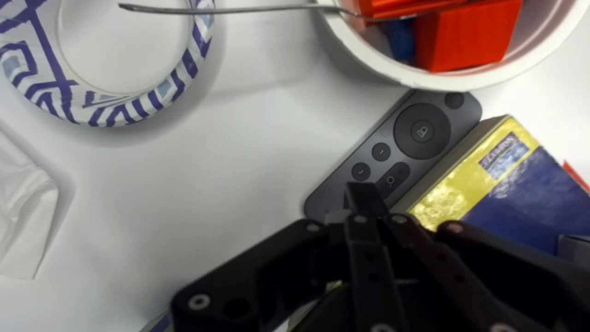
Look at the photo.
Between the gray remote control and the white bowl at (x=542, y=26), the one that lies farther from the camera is the gray remote control.
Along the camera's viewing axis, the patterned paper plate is 22.7 cm out.
